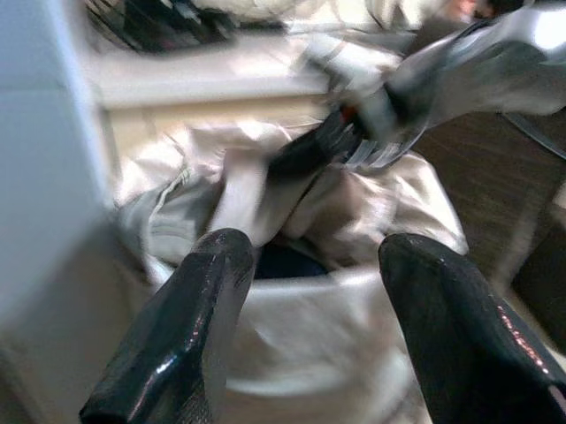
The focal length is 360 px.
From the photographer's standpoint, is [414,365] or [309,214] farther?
[309,214]

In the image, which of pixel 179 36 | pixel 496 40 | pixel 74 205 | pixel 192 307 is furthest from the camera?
pixel 179 36

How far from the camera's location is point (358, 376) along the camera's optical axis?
32.4 cm

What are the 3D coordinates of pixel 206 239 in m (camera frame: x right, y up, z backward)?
(-0.021, -0.007, -0.092)

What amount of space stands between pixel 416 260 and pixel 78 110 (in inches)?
11.14

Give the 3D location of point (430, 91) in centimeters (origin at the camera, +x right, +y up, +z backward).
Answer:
(10.2, 8.6, -25.4)

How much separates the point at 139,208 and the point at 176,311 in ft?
0.79

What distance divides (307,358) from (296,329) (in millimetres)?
34

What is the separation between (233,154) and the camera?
0.31 m

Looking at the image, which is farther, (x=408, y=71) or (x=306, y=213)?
(x=306, y=213)

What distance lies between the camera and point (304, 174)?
0.30 meters

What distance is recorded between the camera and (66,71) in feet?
0.84

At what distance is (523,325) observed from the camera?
62 mm

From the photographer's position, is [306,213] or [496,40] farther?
[306,213]

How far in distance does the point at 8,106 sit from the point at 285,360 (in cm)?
28.0

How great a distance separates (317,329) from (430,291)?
0.719 ft

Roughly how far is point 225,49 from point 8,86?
0.65m

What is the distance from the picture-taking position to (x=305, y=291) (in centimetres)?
26.2

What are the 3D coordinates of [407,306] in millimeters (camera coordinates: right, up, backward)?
(30, -23, -88)

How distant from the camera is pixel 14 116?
0.26 metres

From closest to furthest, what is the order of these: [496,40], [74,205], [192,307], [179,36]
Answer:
[192,307]
[496,40]
[74,205]
[179,36]

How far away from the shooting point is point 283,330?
0.916ft

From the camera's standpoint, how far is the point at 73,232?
324 mm
